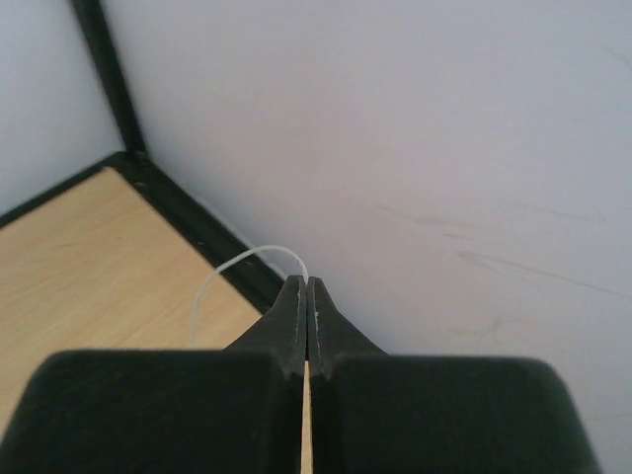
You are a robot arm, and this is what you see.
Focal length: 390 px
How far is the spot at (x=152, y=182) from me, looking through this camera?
Roughly 60.1 centimetres
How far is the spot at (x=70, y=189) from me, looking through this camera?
Roughly 57.0 centimetres
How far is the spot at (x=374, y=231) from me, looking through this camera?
Roughly 35.5 centimetres
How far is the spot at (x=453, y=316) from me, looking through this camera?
Roughly 35.2 centimetres
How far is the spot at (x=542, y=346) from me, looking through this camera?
Roughly 29.8 centimetres
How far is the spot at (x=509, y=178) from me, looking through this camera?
Roughly 22.8 centimetres
